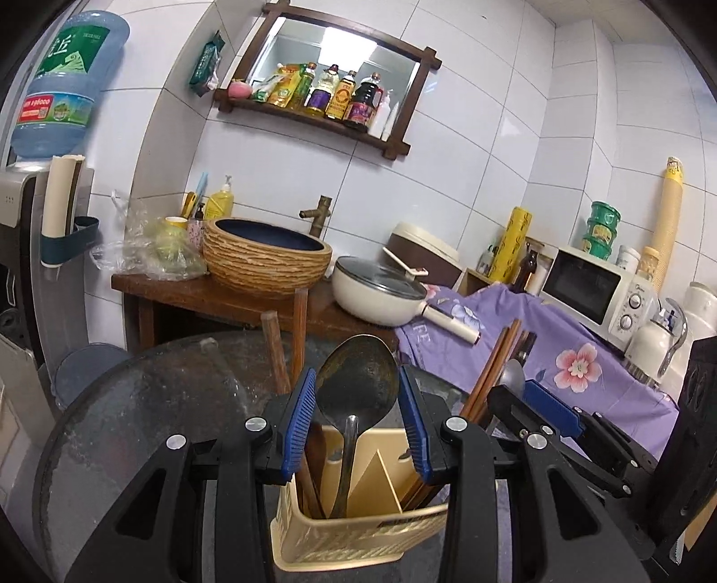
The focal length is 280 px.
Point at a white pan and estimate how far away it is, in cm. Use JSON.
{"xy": [374, 292], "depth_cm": 69.3}
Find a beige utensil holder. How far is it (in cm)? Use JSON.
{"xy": [374, 533], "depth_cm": 12.4}
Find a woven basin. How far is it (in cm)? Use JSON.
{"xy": [255, 258], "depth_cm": 59.8}
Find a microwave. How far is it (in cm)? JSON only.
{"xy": [586, 278], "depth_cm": 73.3}
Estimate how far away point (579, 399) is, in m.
0.554
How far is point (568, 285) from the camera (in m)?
0.804
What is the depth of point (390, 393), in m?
0.127
